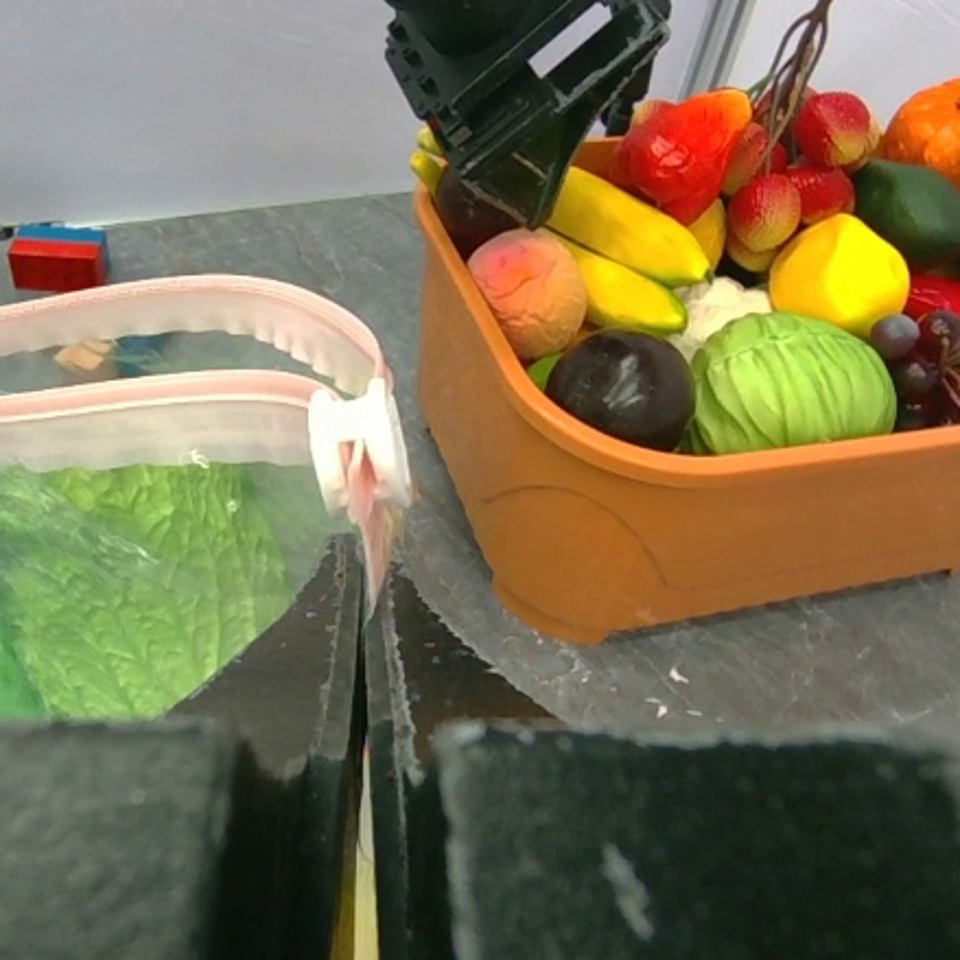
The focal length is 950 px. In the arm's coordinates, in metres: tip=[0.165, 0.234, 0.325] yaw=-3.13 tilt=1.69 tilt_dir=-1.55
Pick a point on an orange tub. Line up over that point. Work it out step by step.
Orange tub: pixel (639, 539)
Going straight down, the gripper lands: below the image
Offset right in the image ≈ 0.142 m
Offset up in the image ≈ 0.186 m
Image right, in the arm's axes = (cos(yaw), sin(yaw)) = (cos(-3.13), sin(-3.13)) = (-1.000, -0.012)
Image up, in the arm's axes = (-sin(yaw), cos(yaw)) = (0.012, -1.000)
Move = offset right × image right + offset up × image up = 0.142 × (-1.000, -0.012) + 0.186 × (0.012, -1.000) = (-0.140, -0.188) m
Goal = tip + move = (0.165, 0.234) + (-0.140, -0.188) = (0.025, 0.046) m
Length of the move = √((-0.140)² + (-0.188)²) = 0.234 m
Lined up before the move (within 0.02 m)? 0.234 ≥ 0.02, so no
